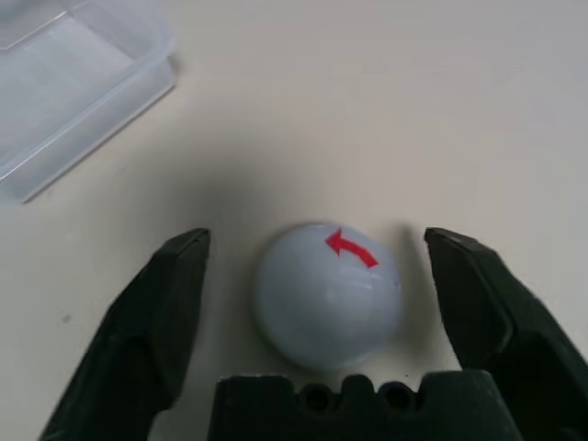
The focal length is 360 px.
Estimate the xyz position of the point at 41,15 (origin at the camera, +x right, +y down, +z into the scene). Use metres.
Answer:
(-0.131, -0.110, 0.191)

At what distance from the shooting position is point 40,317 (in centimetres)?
12.1

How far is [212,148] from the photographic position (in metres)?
0.15

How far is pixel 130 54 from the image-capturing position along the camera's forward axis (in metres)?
0.18

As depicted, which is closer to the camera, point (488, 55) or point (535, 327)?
point (535, 327)

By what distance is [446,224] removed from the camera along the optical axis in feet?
0.42

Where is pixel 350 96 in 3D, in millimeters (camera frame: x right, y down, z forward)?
(27, -54, 157)

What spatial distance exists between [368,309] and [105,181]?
0.371 feet

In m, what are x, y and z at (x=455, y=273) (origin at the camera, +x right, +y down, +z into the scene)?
(0.046, 0.015, 0.099)

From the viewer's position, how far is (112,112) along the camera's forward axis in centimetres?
15.3

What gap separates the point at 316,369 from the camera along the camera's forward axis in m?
0.11

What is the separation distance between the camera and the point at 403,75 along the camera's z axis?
0.16 meters

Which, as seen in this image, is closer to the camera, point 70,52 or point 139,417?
point 139,417

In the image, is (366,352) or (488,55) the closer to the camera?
(366,352)

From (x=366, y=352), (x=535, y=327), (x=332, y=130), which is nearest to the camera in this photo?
(x=535, y=327)

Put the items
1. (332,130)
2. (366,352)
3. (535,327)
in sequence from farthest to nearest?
(332,130), (366,352), (535,327)

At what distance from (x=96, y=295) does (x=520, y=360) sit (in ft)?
0.41

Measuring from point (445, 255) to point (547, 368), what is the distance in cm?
4.2

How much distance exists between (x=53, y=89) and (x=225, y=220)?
0.12 meters

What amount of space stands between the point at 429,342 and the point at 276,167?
3.27 inches

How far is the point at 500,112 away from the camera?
14.8 cm

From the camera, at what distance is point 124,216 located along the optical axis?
0.450ft
